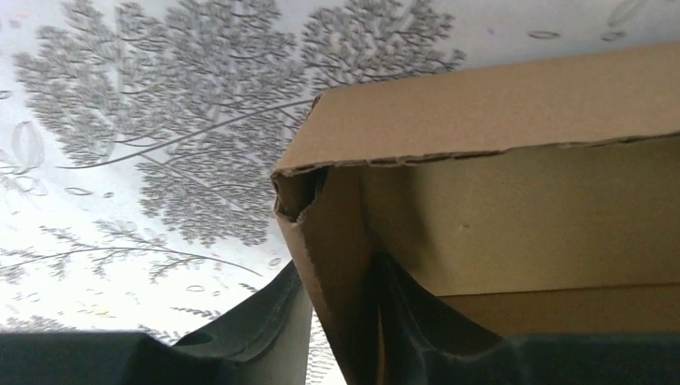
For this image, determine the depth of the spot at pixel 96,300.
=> around 19.2 centimetres
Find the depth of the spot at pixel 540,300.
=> around 14.4 centimetres
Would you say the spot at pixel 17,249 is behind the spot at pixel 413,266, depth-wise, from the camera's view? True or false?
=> true
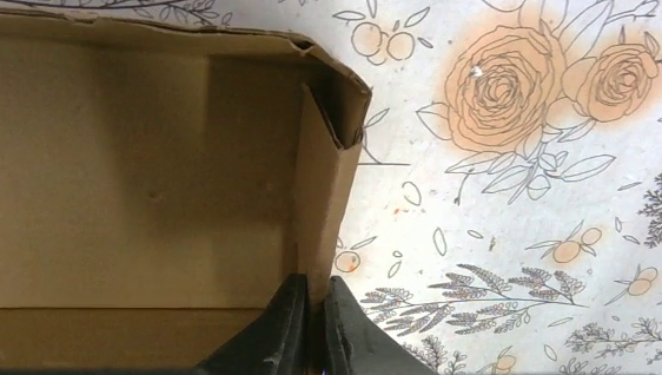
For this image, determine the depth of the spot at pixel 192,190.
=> around 15.7 centimetres
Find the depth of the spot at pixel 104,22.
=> around 13.1 centimetres
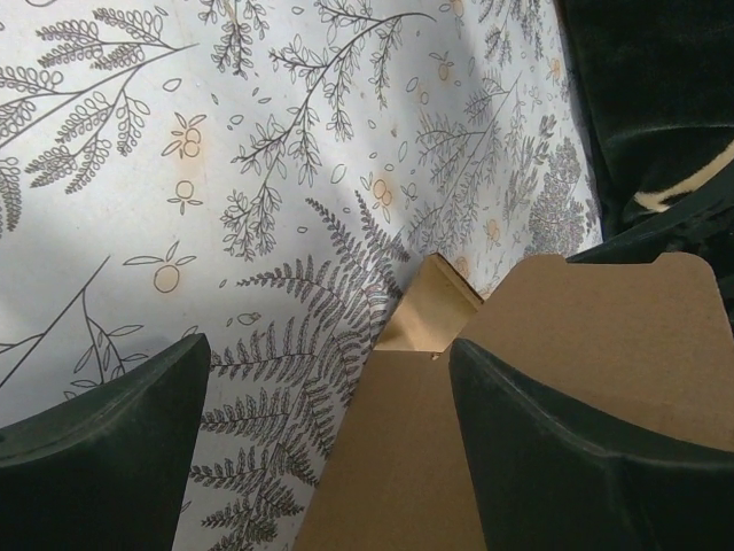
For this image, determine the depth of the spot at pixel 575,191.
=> around 41.0 centimetres
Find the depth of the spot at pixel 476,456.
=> around 12.1 centimetres
